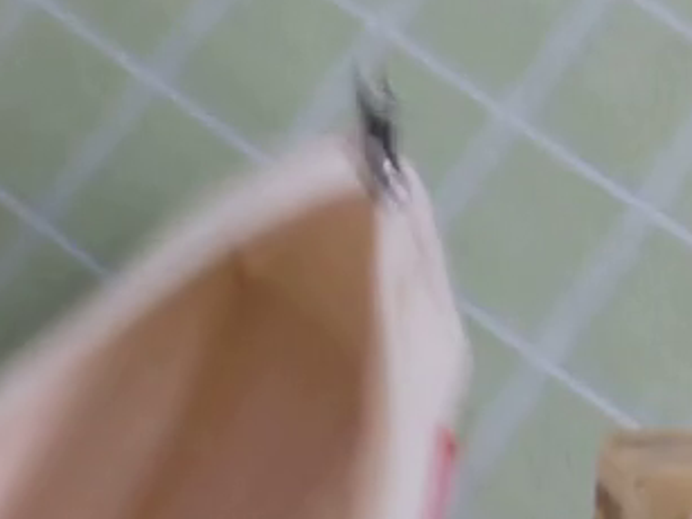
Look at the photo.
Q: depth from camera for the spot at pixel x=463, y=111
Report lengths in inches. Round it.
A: 15 in.
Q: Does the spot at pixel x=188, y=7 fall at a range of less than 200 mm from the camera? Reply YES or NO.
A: NO.
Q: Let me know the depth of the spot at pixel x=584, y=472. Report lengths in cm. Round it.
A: 34 cm.
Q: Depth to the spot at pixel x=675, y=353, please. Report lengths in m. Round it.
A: 0.35 m.
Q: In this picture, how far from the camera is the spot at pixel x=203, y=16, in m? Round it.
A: 0.37 m.
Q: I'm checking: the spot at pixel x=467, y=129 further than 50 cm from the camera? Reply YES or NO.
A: NO.
